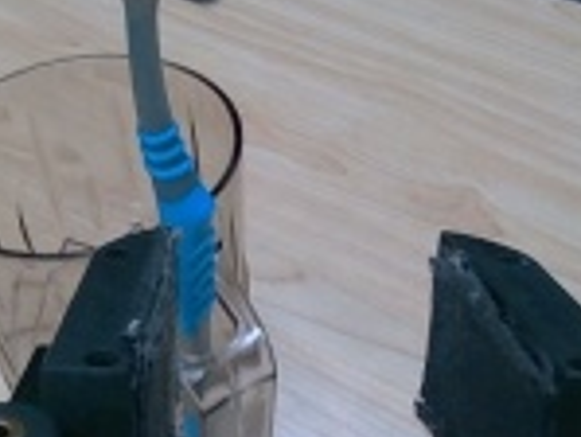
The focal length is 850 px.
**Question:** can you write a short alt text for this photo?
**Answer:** a grey and blue ridged handle, like a toothbrush's, sits in a clear tumbler beside a robot gripper.

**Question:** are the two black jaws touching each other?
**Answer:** no, there's a wide gap between them.

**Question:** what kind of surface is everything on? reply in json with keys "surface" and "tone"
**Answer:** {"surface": "wood-grain", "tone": "light"}

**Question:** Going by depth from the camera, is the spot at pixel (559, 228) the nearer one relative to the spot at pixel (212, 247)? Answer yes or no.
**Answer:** No.

